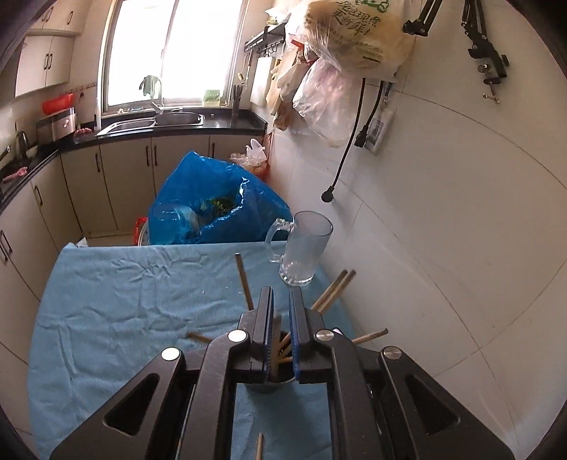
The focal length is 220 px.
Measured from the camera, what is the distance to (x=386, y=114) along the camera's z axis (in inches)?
15.90

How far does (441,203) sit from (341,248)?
348mm

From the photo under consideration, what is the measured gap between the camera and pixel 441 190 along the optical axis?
1.053 ft

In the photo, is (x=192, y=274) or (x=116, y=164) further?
(x=116, y=164)

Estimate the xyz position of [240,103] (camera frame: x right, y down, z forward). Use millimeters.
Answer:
(-335, -1069, 1492)

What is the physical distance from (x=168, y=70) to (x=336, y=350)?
2.030m

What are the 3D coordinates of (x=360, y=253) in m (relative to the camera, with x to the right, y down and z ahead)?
(0.212, 0.045, 0.560)

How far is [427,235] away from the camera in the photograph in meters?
0.362

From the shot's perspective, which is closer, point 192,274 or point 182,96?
point 192,274

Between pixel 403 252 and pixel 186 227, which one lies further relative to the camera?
pixel 186 227

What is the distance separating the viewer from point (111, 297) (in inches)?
13.10

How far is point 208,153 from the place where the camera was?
48.51 inches

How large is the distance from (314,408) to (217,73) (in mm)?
2047

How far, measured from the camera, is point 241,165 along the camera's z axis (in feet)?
3.729

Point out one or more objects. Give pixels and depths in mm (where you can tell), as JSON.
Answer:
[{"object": "cup", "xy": [271, 384], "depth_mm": 227}, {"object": "chopstick", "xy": [275, 336]}, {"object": "white wall", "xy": [443, 248], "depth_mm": 326}, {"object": "blue bag", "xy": [213, 205], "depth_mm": 754}]

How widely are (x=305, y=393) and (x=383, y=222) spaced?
0.402 meters

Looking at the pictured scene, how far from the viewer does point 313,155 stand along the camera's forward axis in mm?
747

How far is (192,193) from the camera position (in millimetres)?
677
